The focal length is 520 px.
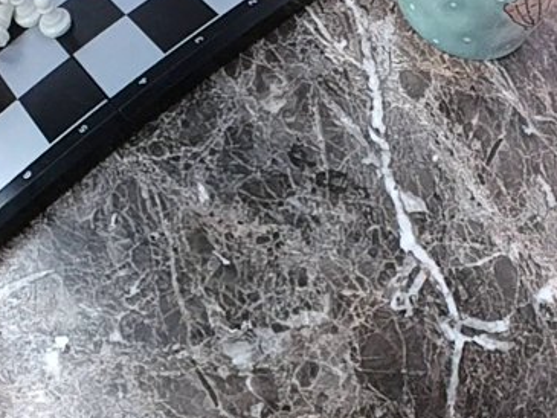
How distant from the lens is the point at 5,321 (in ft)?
0.673

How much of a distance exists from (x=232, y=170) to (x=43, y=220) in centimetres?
8.8

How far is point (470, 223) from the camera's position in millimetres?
220

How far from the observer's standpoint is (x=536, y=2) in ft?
0.618

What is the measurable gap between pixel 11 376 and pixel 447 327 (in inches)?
7.40

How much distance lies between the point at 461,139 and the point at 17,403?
23.1 centimetres

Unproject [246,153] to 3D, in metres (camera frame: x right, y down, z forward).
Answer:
(-0.014, -0.024, 0.227)

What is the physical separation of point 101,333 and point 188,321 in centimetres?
3.8

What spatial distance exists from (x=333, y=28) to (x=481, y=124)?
0.279 ft

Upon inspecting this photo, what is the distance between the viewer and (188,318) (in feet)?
0.682

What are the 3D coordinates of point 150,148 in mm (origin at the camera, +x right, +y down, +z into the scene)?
(-57, -27, 228)

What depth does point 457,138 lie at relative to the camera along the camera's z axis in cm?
23.1

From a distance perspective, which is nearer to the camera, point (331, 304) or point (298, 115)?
point (331, 304)

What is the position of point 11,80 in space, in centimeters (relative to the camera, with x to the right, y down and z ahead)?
(-12.5, -6.1, 21.9)

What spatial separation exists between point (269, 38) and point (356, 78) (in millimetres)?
46

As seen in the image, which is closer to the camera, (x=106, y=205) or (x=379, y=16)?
(x=106, y=205)

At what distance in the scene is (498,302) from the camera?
211 millimetres

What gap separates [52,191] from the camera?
8.41 inches

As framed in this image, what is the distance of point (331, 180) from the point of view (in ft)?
0.737

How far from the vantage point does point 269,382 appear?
201 millimetres

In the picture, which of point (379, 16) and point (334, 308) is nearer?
point (334, 308)
